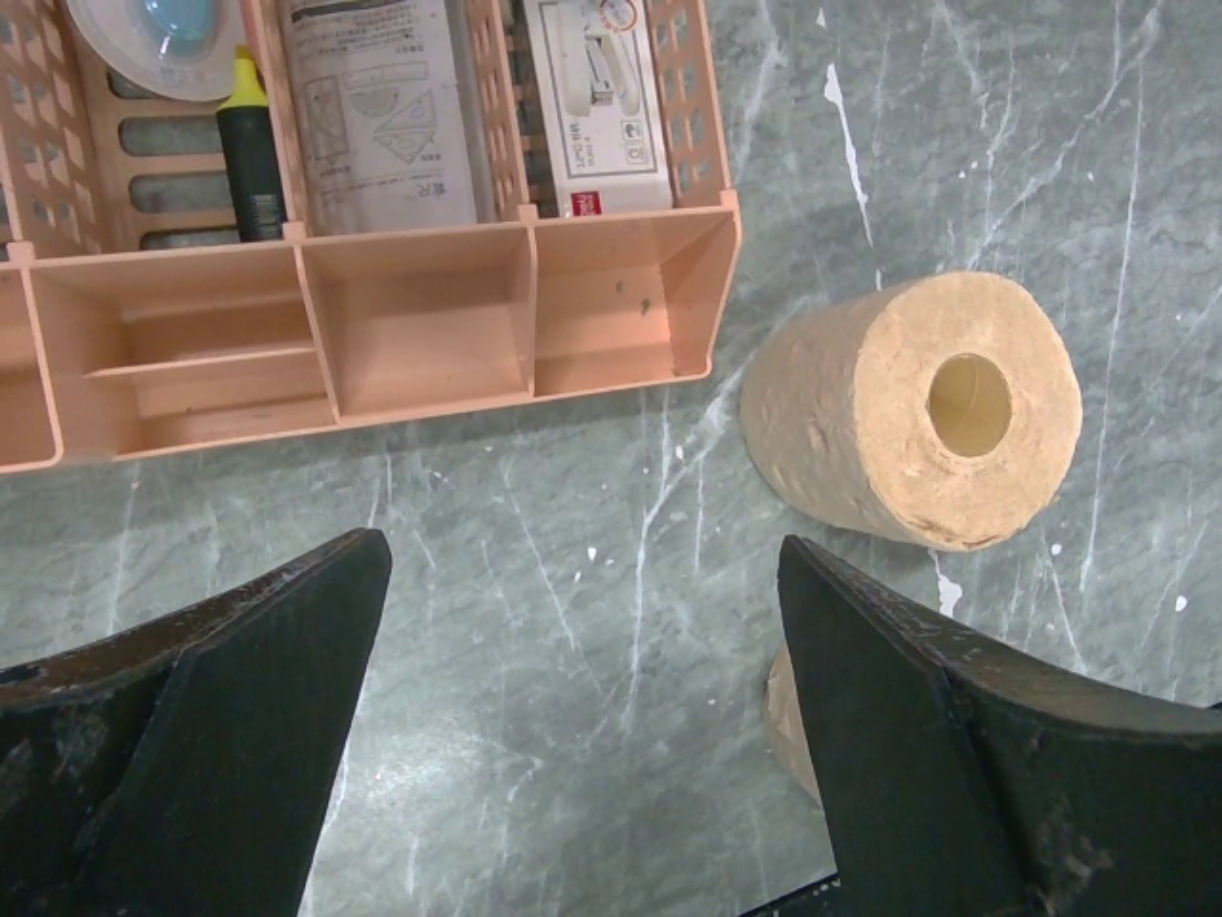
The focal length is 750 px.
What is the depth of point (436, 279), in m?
0.32
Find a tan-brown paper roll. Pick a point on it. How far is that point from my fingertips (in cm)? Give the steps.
Where the fingertips would meet: at (615, 558), depth ≈ 14.9 cm
Tan-brown paper roll: at (913, 409), depth ≈ 29.2 cm
Forward = object depth − fingertip depth = 29.2 − 14.9 = 14.3 cm
Right of the fingertips ≈ 11.8 cm
Down from the fingertips ≈ -4.0 cm
Total distance = √(forward² + right² + down²) = √(14.3² + 11.8² + (-4.0)²) = 19.0 cm
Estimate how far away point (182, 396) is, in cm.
30.9
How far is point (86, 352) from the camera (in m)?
0.26
